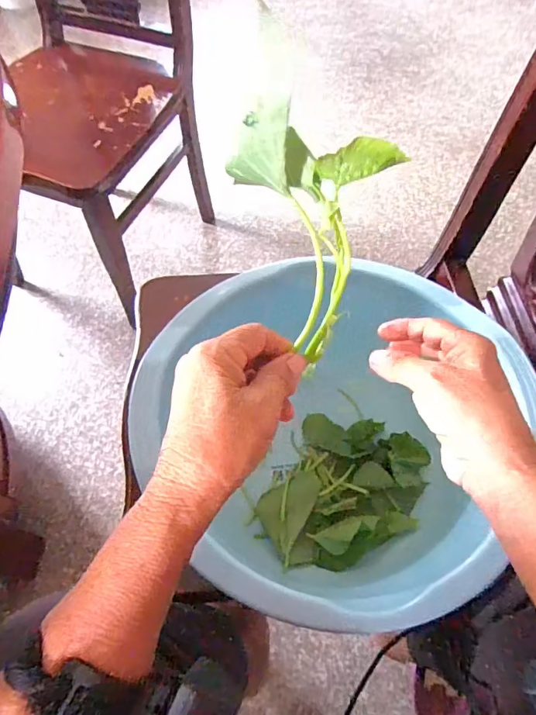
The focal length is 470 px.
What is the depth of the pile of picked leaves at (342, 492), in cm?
51.6
